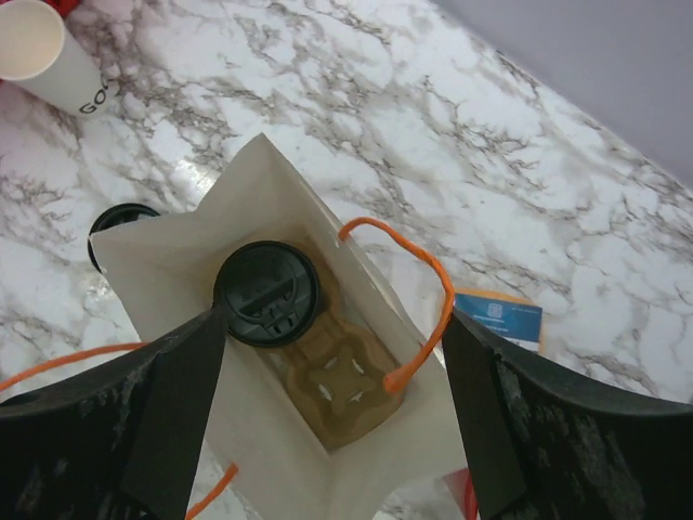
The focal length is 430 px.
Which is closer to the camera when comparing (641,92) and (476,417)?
(476,417)

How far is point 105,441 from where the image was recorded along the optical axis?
7.6 centimetres

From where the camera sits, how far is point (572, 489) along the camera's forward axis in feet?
0.215

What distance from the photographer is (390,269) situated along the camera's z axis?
0.491 meters

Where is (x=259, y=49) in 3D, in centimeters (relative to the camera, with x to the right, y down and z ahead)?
(-11.4, -26.9, 53.4)

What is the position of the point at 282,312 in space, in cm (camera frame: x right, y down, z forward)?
(-5.6, 4.2, 35.2)

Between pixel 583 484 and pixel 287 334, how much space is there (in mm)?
302

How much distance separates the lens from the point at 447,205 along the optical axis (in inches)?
19.69

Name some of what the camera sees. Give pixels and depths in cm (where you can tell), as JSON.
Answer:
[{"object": "open paper bag", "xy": [260, 200]}, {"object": "takeout coffee", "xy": [266, 293], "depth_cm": 35.3}, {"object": "brown cardboard carrier", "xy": [344, 381], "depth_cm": 44.7}, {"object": "open paper cup", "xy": [43, 52], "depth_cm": 43.8}]

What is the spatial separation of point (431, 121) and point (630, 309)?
31.6 centimetres

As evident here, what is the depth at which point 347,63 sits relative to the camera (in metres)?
0.528

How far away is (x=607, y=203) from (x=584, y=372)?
19.8cm

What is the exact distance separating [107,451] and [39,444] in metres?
0.019

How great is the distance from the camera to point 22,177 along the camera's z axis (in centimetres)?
51.7

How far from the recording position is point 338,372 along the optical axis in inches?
17.66

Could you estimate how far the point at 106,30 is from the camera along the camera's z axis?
0.542m

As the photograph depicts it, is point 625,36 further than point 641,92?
No

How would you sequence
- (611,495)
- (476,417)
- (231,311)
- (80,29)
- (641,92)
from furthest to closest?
1. (80,29)
2. (641,92)
3. (231,311)
4. (476,417)
5. (611,495)
